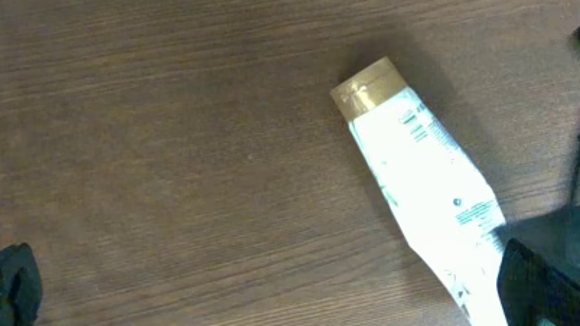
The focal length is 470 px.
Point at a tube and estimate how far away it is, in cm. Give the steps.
Pixel: (439, 196)
Edges: (404, 236), (485, 182)
Span in pixels = √((485 - 404)² + (236 - 182)²) = 97 px
Actual span ≈ 6.6 cm
Depth = focal length × actual span / span in pixels = 470 × 6.6 / 97 = 32.0 cm
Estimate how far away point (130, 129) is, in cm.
34.8
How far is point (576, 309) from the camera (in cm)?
6.8
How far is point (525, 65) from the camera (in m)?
0.364
